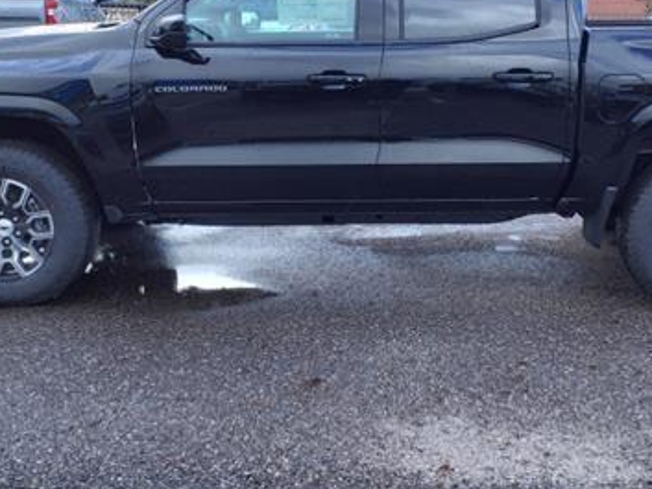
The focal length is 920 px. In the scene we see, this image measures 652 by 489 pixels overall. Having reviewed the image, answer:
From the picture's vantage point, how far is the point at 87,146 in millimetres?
4865

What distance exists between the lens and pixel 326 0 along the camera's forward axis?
15.8ft

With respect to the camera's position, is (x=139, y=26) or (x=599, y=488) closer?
(x=599, y=488)

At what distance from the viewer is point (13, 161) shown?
495cm

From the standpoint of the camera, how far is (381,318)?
4913 millimetres

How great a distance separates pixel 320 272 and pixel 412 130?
4.44 feet

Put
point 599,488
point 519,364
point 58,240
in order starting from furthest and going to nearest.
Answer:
1. point 58,240
2. point 519,364
3. point 599,488

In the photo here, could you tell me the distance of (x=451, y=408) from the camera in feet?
12.7

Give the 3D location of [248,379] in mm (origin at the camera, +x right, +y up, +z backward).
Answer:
(-342, -597, -4193)

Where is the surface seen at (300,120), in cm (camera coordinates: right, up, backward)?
(-13, 64, -477)

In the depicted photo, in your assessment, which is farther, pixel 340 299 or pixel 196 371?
pixel 340 299

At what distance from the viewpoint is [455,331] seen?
4.70 m

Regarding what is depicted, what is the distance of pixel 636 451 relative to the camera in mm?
3459

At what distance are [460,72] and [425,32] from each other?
296 mm

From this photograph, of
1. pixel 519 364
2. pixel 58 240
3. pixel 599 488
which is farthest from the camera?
pixel 58 240

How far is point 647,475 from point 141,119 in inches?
118

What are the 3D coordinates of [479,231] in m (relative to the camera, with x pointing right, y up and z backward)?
(1.13, 0.10, -6.70)

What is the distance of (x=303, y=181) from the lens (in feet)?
16.0

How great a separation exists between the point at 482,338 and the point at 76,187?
2283 millimetres

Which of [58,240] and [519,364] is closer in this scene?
[519,364]

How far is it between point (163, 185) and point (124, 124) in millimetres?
376

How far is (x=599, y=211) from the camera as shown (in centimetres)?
485

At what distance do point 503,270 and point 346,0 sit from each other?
6.59 feet
